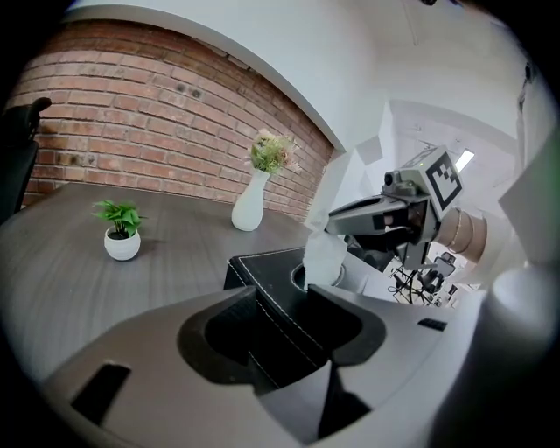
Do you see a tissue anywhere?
Yep
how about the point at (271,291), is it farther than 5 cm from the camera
Yep
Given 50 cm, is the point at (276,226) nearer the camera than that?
Nope
